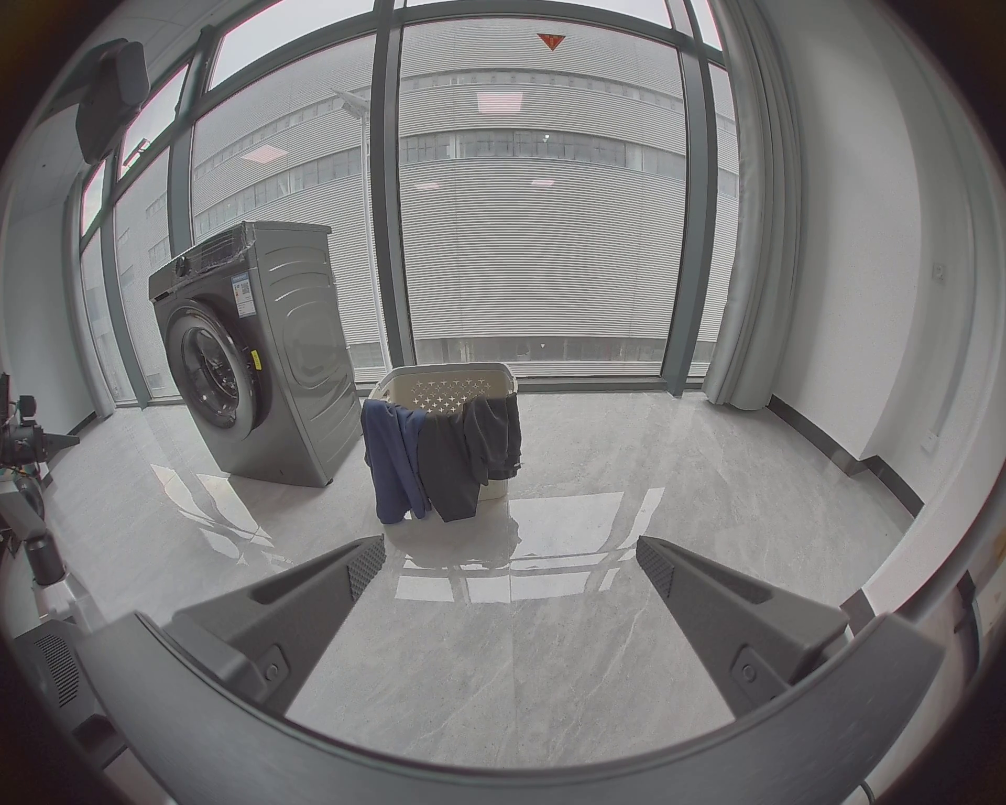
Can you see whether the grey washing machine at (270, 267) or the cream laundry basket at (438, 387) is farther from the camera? the cream laundry basket
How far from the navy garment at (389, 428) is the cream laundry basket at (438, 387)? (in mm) approx. 292 millimeters
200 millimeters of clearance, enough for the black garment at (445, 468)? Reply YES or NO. YES
